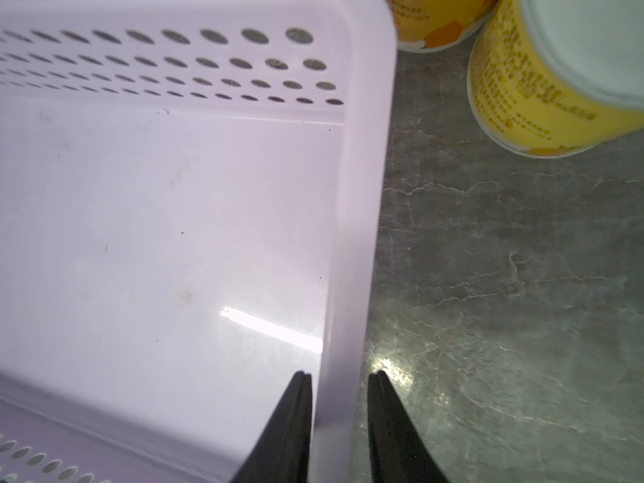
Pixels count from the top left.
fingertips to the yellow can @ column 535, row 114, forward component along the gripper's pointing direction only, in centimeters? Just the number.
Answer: 4.5
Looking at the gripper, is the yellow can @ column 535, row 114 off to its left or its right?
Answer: right
